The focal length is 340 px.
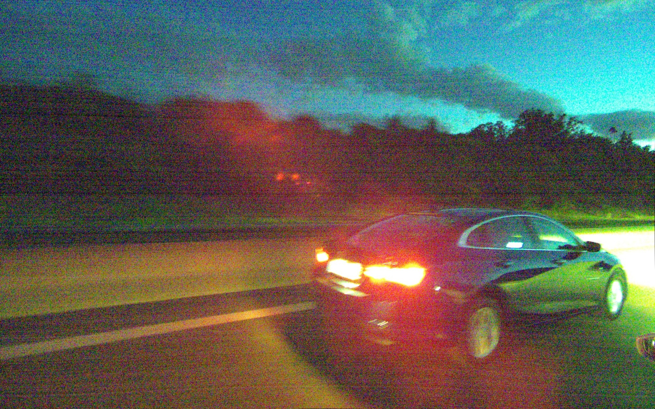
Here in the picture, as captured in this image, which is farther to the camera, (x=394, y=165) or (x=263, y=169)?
(x=394, y=165)

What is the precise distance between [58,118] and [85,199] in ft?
40.1

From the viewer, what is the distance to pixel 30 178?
21889 mm

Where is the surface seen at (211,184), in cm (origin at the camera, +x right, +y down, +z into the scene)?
(-1025, -186, 2906)

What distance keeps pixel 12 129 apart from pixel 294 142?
26.8 meters

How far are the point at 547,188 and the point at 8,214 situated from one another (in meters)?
75.4

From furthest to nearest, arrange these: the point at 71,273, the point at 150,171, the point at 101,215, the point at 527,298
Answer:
the point at 150,171 > the point at 101,215 > the point at 71,273 > the point at 527,298

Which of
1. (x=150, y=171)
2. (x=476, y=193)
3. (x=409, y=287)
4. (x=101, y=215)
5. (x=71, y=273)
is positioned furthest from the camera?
(x=476, y=193)

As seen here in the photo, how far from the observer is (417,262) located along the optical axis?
9.19 feet

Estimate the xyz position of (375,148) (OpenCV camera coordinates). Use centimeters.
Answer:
(695, -863, 5113)

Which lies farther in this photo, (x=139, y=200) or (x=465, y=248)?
(x=139, y=200)

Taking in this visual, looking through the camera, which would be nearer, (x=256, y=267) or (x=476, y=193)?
(x=256, y=267)

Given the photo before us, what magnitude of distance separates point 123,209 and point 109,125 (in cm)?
1228

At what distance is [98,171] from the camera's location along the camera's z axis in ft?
78.2

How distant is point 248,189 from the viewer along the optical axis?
29.4 meters

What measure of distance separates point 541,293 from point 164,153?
2962cm

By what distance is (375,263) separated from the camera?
2.54 m

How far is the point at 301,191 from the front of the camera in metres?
32.8

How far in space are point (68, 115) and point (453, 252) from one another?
3799cm

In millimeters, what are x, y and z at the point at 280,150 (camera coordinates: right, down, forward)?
(-6003, -6547, 40557)

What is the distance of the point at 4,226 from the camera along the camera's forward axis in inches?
765

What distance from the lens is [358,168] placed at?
4395 centimetres

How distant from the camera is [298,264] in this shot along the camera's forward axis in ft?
7.92
